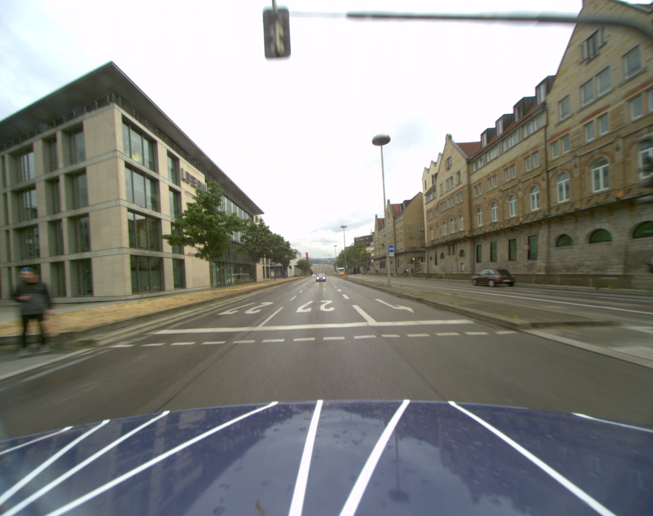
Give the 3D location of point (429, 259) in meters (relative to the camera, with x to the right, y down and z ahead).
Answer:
(19.80, 0.45, 50.01)

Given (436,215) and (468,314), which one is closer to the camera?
(468,314)

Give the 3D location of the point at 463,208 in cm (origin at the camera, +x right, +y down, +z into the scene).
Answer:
(1926, -680, 3696)

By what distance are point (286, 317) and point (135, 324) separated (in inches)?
189

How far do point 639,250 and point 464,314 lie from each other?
18081 millimetres

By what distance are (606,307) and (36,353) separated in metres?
17.5

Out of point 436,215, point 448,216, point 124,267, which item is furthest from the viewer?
point 436,215

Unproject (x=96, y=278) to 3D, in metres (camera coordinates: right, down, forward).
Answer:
(-18.24, 1.66, 19.79)

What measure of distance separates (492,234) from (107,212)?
3880 cm

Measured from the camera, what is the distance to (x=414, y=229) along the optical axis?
6548 centimetres

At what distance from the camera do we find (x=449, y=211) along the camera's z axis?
41.0 m

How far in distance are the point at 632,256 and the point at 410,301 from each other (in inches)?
652

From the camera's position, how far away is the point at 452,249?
131 ft

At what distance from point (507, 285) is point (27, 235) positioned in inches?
1725

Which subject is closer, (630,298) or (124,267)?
(630,298)

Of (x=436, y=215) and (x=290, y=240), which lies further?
(x=290, y=240)

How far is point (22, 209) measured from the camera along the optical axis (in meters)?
24.5

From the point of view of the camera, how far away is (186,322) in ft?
31.2

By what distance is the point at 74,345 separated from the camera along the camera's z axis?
558cm

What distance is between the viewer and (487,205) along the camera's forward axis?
1287 inches

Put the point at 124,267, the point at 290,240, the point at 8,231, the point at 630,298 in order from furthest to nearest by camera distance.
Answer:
the point at 290,240, the point at 8,231, the point at 124,267, the point at 630,298

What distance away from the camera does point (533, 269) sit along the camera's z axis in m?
25.4

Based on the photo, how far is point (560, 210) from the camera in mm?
22960
